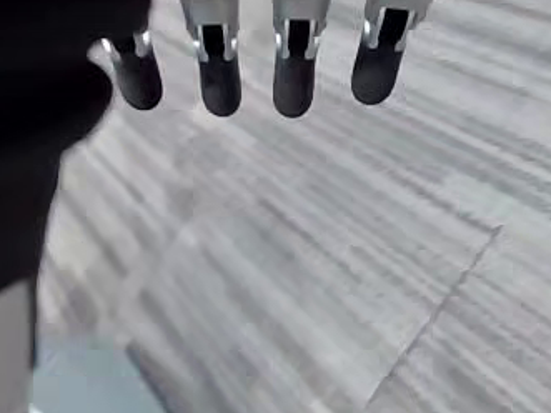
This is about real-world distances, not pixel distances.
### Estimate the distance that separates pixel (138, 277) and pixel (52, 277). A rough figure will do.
27 cm

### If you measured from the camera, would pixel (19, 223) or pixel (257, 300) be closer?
Pixel (19, 223)

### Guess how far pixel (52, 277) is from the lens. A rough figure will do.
106 cm

